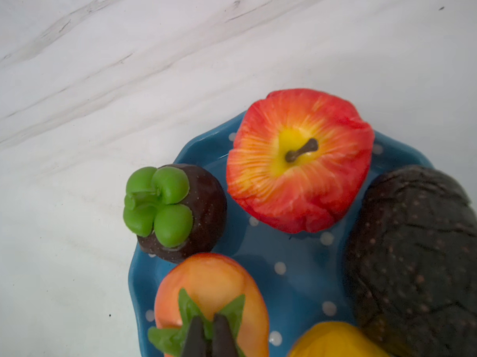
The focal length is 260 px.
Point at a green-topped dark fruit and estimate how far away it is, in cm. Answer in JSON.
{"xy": [173, 209], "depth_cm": 14.0}
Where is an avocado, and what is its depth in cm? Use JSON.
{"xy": [428, 270], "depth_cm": 9.5}
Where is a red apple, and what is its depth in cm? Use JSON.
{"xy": [299, 160], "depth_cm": 11.2}
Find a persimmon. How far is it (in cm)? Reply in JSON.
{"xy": [210, 282], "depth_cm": 11.0}
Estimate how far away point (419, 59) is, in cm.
17.2
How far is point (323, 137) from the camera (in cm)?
11.1
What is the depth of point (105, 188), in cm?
25.1
